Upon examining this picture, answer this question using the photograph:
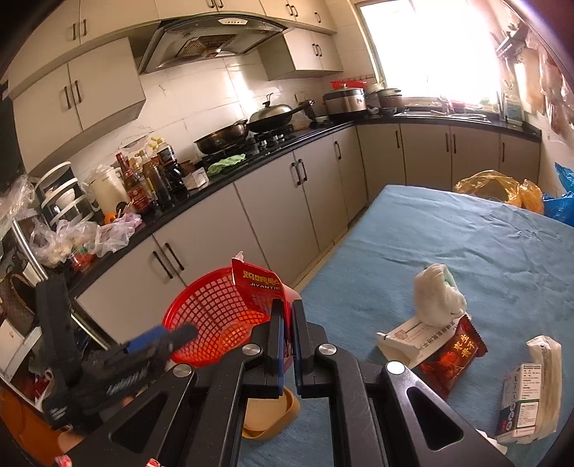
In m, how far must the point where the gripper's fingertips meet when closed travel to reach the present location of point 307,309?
0.158

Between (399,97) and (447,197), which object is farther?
(399,97)

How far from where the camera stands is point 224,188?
84.2 cm

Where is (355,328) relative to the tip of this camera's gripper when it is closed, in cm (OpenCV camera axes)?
(8.2, 5.7, 10.3)

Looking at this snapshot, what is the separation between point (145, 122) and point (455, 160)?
1924 millimetres

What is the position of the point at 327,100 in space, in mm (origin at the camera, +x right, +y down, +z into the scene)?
(346, -1150, 1416)

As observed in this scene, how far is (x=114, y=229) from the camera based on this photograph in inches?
22.12

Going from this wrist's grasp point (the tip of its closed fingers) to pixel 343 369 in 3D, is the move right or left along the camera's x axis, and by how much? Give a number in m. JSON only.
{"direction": "right", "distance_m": 0.020}

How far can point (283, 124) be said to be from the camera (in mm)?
1216

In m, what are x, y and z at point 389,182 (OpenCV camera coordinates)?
(0.833, -0.511, 1.522)

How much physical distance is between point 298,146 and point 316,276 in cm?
94.4

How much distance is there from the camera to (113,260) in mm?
576

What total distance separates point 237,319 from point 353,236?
28.4cm

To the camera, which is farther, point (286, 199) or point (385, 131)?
point (385, 131)

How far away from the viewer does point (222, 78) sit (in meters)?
1.149

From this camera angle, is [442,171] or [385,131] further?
[385,131]

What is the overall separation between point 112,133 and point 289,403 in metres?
1.364

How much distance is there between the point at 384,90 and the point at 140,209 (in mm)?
1914

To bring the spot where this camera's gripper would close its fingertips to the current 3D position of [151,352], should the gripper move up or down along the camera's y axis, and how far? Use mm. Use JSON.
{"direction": "down", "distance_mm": 42}

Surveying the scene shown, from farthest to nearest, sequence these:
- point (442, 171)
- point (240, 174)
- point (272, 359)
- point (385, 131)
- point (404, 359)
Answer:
1. point (385, 131)
2. point (442, 171)
3. point (240, 174)
4. point (404, 359)
5. point (272, 359)

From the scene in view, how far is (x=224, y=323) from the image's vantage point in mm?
426

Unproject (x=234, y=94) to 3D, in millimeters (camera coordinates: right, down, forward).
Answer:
(-345, -1088, 1254)

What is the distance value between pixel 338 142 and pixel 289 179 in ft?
1.779

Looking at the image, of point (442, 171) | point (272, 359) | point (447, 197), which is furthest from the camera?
point (442, 171)

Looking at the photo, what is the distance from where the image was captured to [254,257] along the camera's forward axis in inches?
41.05

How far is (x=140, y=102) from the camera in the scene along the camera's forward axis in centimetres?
66.3

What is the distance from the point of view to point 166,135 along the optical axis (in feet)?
3.386
